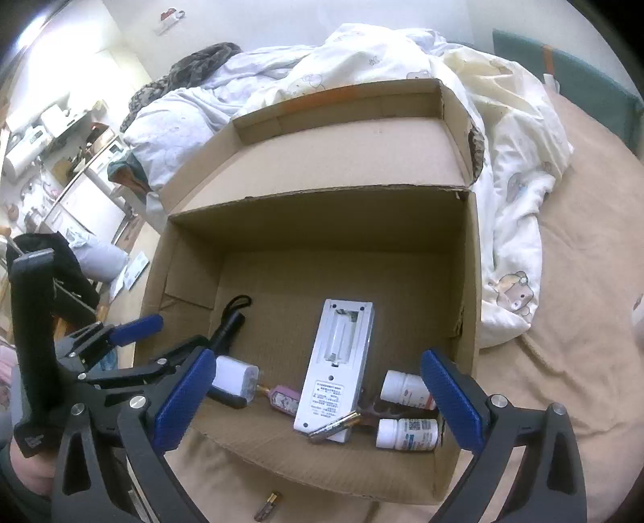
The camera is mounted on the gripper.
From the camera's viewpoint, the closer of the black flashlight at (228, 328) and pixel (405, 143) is pixel (405, 143).
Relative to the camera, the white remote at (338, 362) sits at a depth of 193 millimetres.
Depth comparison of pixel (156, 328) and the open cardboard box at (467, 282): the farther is pixel (156, 328).
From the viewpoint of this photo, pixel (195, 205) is 210 millimetres away.
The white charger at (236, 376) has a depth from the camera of 227 millimetres.
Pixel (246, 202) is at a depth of 178 millimetres.
